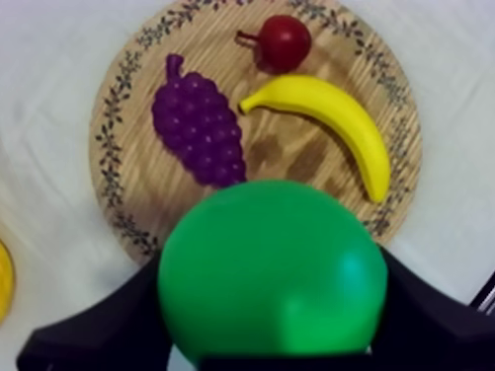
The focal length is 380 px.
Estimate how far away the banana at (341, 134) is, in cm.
35.7
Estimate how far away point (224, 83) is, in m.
0.371
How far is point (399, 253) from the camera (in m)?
0.374
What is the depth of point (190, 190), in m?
0.374
